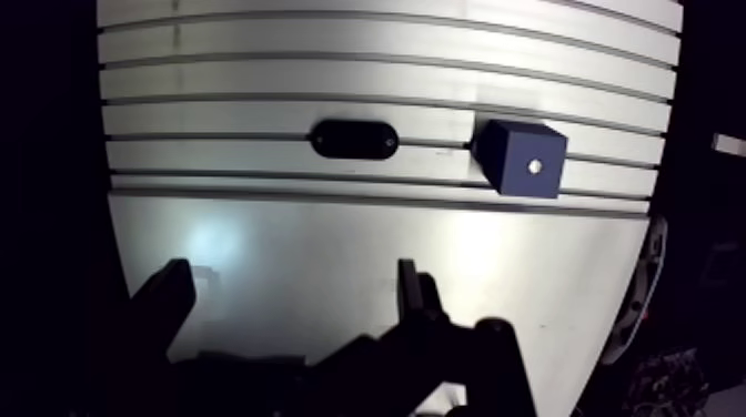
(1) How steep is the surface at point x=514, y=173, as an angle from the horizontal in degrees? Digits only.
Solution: 1
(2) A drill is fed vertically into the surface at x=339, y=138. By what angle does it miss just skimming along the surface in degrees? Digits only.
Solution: 75
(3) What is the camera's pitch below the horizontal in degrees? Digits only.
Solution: 69
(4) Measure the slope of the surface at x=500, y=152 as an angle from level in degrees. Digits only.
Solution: 79
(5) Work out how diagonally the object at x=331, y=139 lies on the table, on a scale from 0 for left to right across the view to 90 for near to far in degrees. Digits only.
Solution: 4
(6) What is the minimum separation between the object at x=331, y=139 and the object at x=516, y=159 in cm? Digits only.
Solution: 9.4
